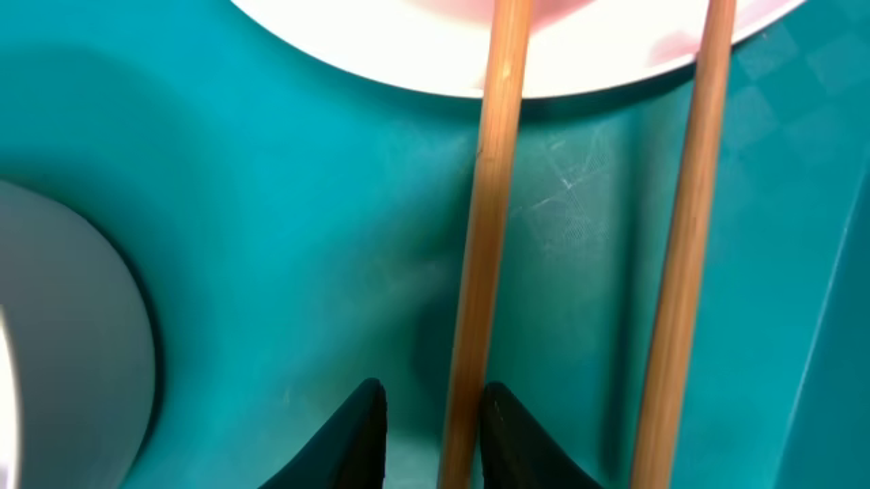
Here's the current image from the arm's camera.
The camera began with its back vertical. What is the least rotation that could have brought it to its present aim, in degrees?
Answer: approximately 83 degrees
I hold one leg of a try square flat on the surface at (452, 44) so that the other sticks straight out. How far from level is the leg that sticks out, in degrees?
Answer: approximately 64 degrees
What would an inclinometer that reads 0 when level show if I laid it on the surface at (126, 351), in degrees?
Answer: approximately 79 degrees
